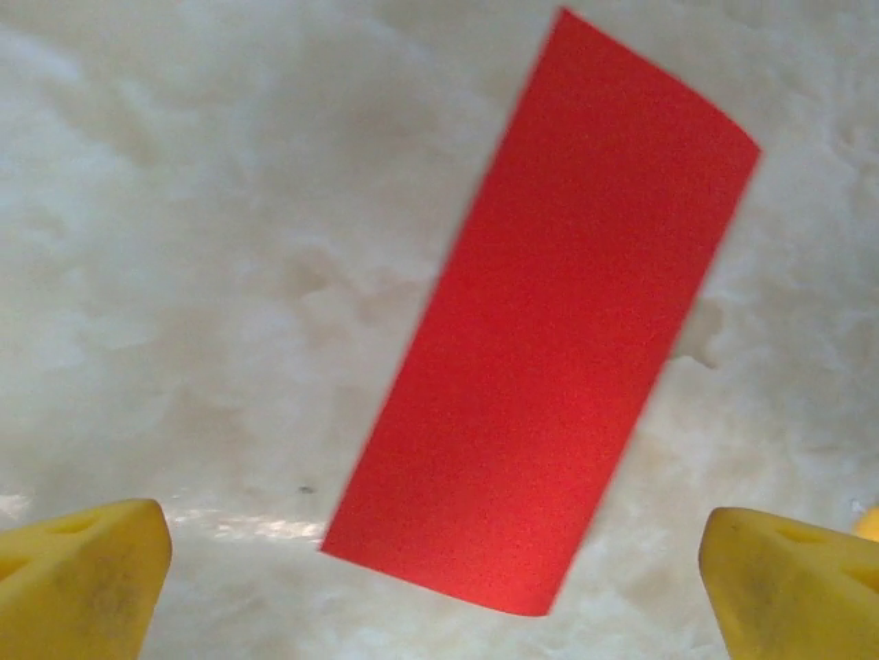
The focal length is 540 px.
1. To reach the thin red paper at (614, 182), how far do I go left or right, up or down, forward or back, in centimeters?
6.3 cm to the right / 3.7 cm up / 12.6 cm forward.
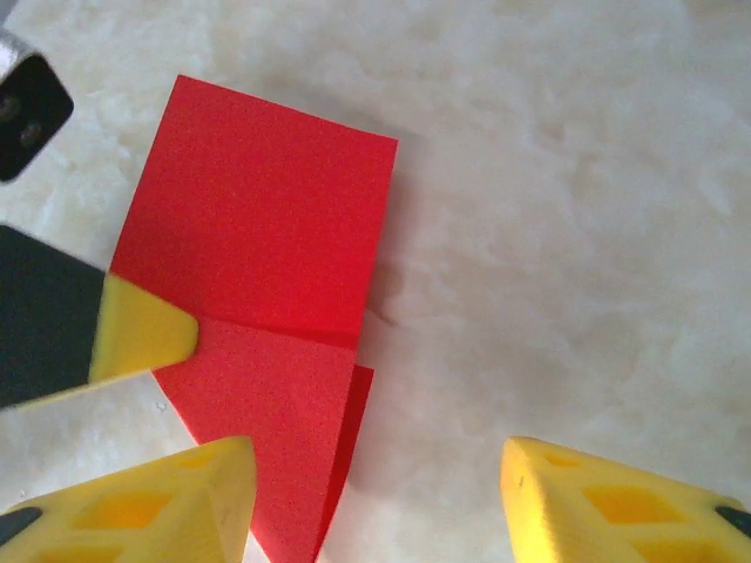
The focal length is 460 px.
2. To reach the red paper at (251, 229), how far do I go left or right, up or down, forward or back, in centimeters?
5.0 cm to the left / 1.3 cm up / 10.8 cm forward.
